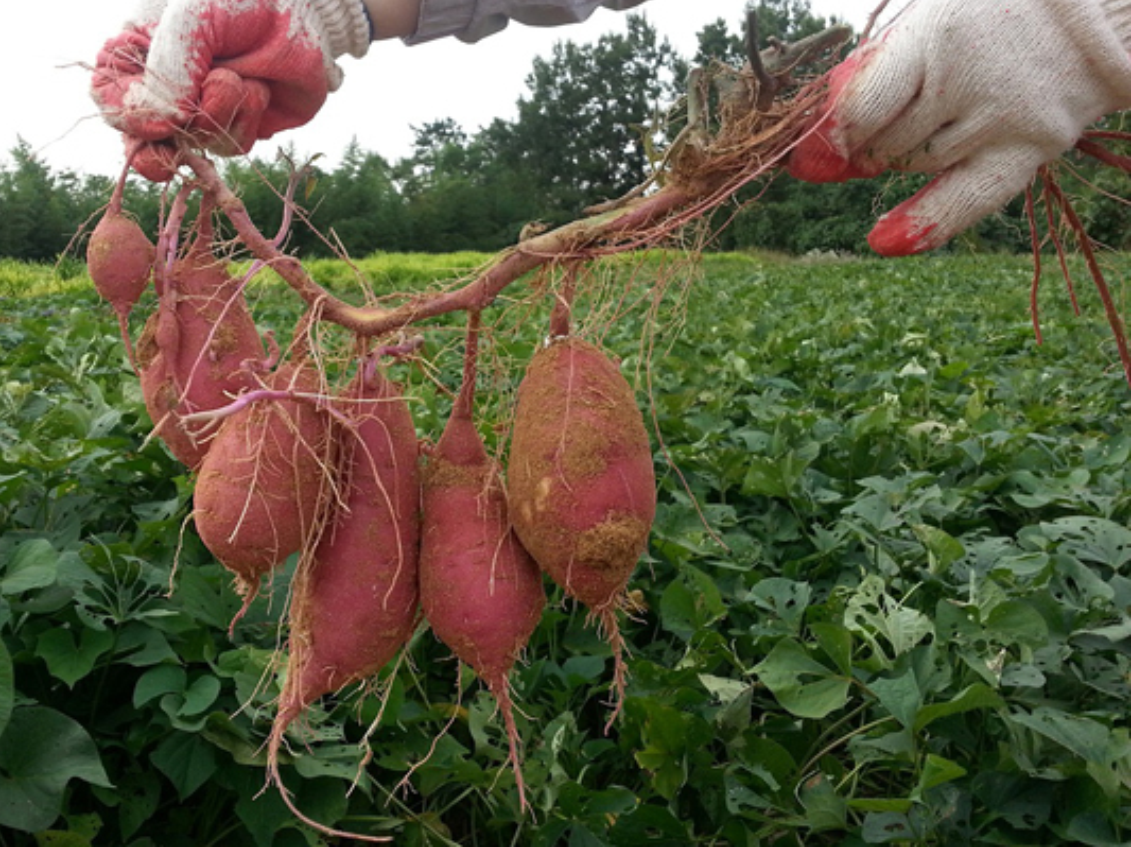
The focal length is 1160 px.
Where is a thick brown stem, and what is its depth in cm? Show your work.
Position in the image: (491, 279)
Endpoints: (257, 257), (784, 151)
Span in the image = √((784 − 257)² + (257 − 151)²) = 538 px
True span ≈ 25.9 cm
Depth = focal length × true span ÷ span in the image = 1160 × 25.9 ÷ 538 = 55.8 cm
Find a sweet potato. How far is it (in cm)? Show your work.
Position in the image: (357, 561)
Endpoints: (302, 816), (391, 383)
Span in the image = √((391 − 302)² + (816 − 383)²) = 442 px
True span ≈ 22.1 cm
Depth = focal length × true span ÷ span in the image = 1160 × 22.1 ÷ 442 = 58.0 cm
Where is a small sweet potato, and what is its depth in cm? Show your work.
Position in the image: (474, 567)
Endpoints: (465, 389), (525, 805)
Span in the image = √((525 − 465)² + (805 − 389)²) = 420 px
True span ≈ 20.7 cm
Depth = focal length × true span ÷ span in the image = 1160 × 20.7 ÷ 420 = 57.2 cm
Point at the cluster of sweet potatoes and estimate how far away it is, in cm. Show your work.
Position in the image: (383, 482)
Endpoints: (90, 270), (620, 601)
Span in the image = √((620 − 90)² + (601 − 270)²) = 625 px
True span ≈ 31.0 cm
Depth = focal length × true span ÷ span in the image = 1160 × 31.0 ÷ 625 = 57.5 cm
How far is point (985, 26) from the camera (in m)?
0.552
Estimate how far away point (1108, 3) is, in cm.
57.3
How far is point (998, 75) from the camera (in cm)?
55.2
